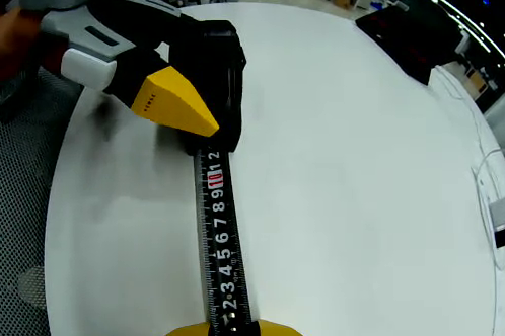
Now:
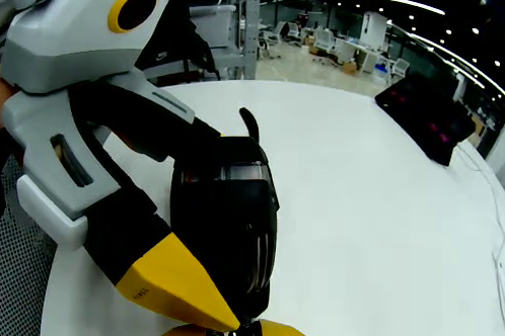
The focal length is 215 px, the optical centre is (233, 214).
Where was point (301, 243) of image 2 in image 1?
[276, 108]
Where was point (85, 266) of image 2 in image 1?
[90, 148]
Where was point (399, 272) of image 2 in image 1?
[369, 143]
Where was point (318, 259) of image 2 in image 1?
[292, 120]
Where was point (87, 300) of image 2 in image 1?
[93, 173]
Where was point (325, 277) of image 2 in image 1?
[298, 133]
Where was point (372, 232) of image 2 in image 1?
[342, 109]
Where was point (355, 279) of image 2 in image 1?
[327, 138]
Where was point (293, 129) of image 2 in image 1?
[271, 36]
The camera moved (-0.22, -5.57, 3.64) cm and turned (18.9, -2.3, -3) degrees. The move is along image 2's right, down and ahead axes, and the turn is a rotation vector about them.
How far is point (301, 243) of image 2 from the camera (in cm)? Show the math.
Match in image 1: (276, 108)
Lens distortion: too large to triangulate
Estimated depth ≈ 16.2 cm
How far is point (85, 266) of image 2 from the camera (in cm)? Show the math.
Match in image 1: (90, 148)
Lens distortion: too large to triangulate
Estimated depth ≈ 14.6 cm
